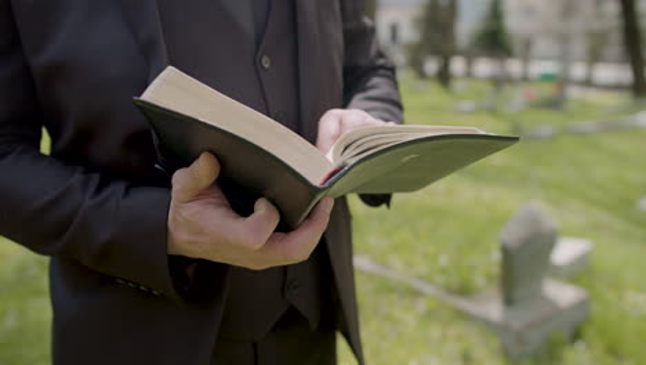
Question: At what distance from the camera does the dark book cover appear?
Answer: It's about 60.8 cm away.

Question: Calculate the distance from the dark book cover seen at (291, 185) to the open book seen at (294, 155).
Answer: It's about 2.4 cm.

